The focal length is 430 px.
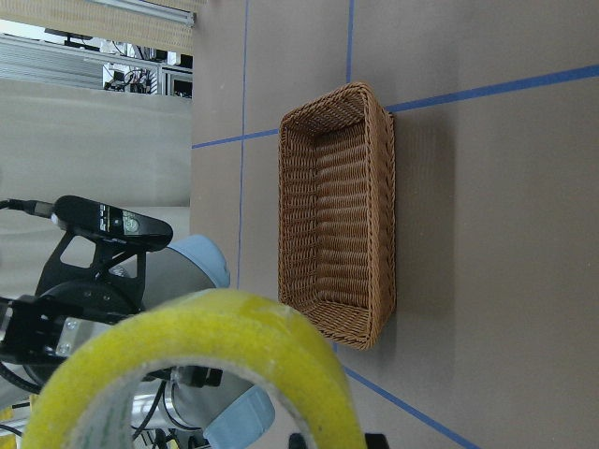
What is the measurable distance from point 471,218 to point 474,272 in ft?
0.200

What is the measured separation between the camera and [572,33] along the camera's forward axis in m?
0.391

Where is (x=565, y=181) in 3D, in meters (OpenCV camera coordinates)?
(0.246, -0.039, 0.399)

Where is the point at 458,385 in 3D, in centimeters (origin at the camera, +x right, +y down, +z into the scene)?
(18.6, 19.2, 50.7)

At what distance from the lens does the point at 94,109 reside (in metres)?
1.726

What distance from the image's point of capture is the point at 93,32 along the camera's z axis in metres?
1.611

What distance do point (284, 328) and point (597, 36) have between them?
0.417 meters

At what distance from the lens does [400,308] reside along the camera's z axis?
586mm

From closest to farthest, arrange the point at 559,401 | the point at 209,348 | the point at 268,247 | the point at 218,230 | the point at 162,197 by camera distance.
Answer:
the point at 209,348
the point at 559,401
the point at 268,247
the point at 218,230
the point at 162,197

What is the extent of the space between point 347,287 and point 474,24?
0.383 metres

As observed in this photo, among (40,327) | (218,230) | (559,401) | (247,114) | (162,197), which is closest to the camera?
(40,327)

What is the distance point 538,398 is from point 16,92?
1856 millimetres

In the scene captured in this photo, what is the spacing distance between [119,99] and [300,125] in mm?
1344

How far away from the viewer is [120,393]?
11.4 cm

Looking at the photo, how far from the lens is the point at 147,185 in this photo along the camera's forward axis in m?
1.851

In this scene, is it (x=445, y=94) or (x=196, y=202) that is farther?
(x=196, y=202)

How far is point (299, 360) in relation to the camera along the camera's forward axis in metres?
0.105

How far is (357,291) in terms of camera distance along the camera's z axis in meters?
0.630

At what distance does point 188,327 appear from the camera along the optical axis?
0.106 meters

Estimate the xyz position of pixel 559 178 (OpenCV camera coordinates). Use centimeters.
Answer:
(24.3, -4.2, 40.4)

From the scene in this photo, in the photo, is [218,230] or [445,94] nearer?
[445,94]

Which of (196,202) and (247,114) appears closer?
(247,114)

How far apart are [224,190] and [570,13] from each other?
877mm
